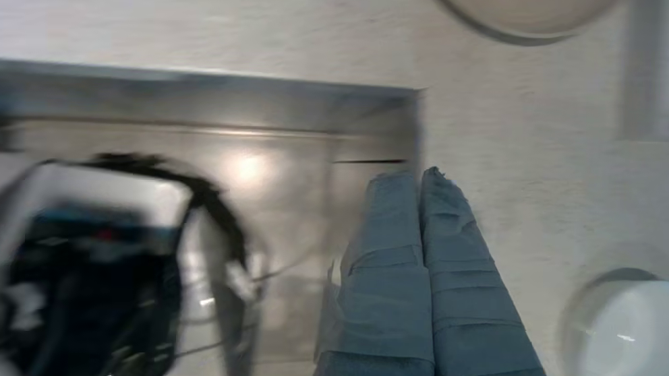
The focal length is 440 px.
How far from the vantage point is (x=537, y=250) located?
343 millimetres

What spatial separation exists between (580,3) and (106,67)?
0.34 meters

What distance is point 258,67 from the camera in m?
0.31

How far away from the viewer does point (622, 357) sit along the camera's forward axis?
1.153ft

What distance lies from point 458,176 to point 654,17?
0.631ft

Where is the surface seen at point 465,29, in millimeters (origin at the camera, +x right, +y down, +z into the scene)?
(100, -121, 329)

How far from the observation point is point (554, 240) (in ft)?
1.13

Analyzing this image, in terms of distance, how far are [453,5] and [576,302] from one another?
257mm

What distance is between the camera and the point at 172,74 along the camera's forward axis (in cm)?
30.6

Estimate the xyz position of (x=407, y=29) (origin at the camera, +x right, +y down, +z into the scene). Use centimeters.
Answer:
(5.5, -11.7, 32.4)

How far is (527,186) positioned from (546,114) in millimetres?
61

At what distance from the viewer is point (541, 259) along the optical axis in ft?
1.13

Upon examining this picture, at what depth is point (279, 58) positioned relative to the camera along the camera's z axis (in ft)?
1.03

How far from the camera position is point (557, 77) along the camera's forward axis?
1.117 ft
